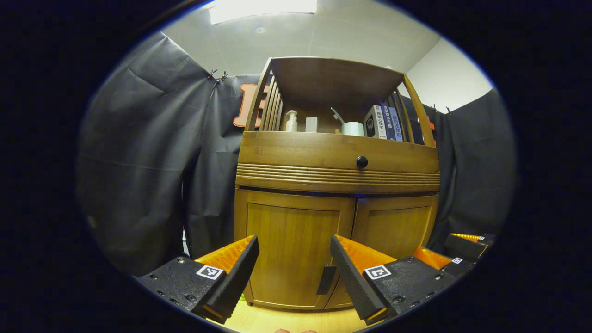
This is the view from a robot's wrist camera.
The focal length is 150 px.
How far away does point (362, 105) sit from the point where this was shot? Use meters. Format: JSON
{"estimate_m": 0.669}
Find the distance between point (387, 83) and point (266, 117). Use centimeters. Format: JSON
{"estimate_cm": 56.0}
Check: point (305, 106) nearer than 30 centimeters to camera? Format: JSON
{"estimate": false}
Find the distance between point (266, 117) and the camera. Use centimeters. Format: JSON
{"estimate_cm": 53.8}
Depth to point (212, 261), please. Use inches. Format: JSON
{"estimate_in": 3.0}
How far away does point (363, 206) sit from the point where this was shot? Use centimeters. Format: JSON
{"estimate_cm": 29.4}
